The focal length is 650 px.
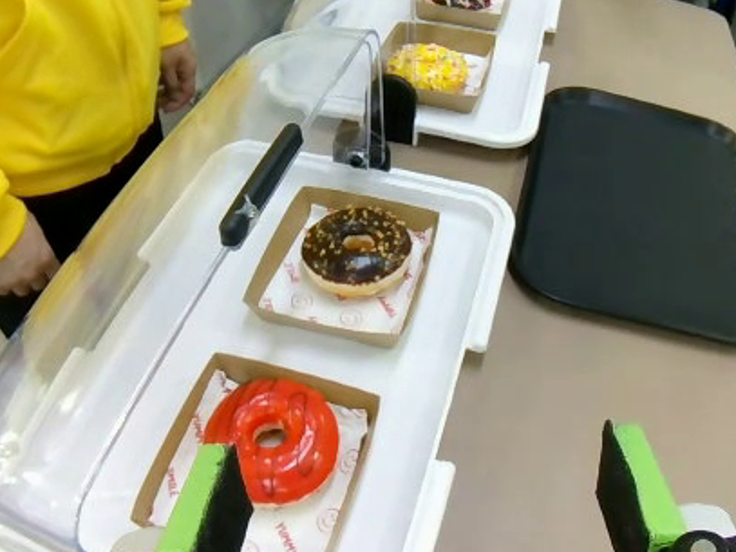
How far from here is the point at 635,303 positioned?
546mm

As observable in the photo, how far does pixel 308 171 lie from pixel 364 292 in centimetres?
16.0

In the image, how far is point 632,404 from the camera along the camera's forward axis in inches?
19.03

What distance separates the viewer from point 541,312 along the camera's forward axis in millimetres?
543

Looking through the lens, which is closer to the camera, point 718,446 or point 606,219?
point 718,446

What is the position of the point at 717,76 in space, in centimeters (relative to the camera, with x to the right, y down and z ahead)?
(49.5, -28.4, 80.9)

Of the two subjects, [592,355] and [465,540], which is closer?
[465,540]

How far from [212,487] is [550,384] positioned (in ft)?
1.341

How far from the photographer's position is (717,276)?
1.864 ft

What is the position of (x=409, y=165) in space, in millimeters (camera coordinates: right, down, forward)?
(43, -114, 665)

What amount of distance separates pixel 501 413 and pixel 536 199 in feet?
0.800

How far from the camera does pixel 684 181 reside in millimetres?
653

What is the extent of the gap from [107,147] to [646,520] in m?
0.640

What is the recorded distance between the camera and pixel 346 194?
0.588 meters

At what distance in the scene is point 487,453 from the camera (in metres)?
0.460

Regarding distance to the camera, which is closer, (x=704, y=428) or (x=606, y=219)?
(x=704, y=428)

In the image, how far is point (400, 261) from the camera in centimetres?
53.7

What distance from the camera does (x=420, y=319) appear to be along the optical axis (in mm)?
530

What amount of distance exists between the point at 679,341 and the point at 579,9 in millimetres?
620

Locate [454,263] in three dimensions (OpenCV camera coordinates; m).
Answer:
(0.076, -0.011, 0.566)

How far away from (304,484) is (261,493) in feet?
0.095
